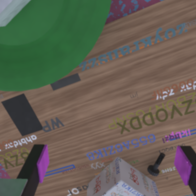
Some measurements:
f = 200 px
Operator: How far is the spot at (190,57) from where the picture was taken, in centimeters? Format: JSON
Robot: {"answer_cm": 19.5}
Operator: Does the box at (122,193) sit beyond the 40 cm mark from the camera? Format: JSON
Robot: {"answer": false}
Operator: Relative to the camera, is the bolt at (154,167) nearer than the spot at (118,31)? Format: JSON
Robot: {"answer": false}
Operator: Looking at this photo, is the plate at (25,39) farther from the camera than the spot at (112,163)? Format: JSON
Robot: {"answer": false}
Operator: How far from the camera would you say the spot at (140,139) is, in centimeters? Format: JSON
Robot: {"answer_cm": 23.3}
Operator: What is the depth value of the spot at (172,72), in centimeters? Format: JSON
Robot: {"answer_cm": 20.1}
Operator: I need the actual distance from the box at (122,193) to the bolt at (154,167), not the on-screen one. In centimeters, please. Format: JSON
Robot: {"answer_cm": 5.2}
